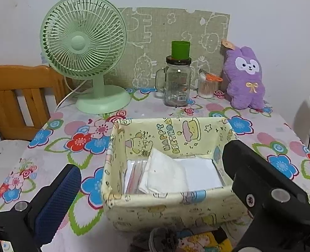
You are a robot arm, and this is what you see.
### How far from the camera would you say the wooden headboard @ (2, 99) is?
around 64.8 centimeters

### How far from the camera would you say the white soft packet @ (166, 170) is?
around 28.4 centimeters

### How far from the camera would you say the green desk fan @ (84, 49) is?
around 37.6 centimeters

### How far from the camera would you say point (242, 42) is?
around 57.2 centimeters

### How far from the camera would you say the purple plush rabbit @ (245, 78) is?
around 52.3 centimeters

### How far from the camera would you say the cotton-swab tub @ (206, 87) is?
around 58.3 centimeters

